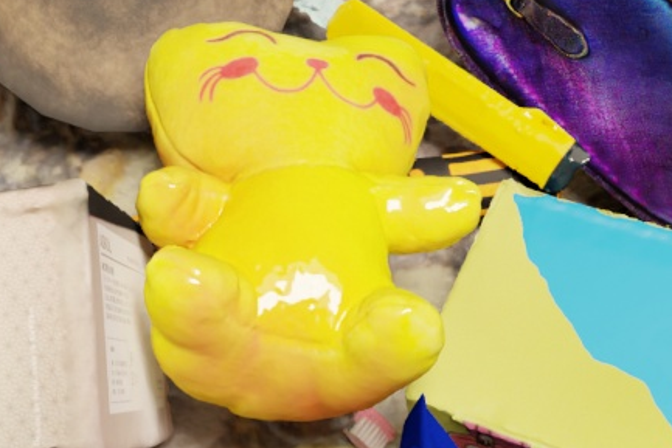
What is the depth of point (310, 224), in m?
0.54
